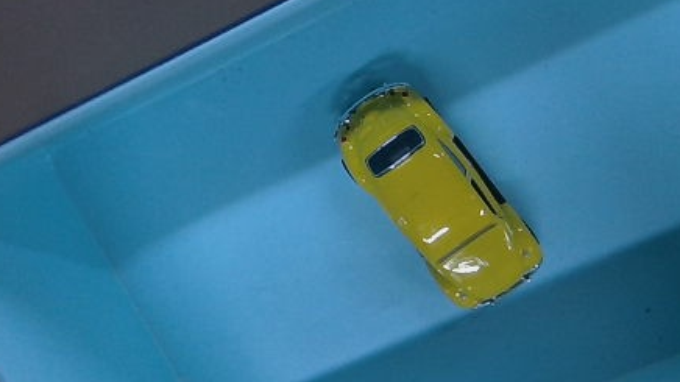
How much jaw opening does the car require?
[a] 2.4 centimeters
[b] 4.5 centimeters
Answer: [b] 4.5 centimeters
